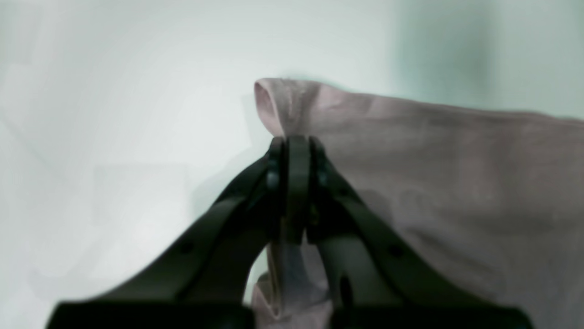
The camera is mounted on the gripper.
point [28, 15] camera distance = 157 mm
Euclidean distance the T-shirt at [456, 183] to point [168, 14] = 220 mm
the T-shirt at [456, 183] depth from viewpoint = 162 mm
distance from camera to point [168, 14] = 162 mm
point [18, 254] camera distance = 162 mm
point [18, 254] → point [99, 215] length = 62 mm
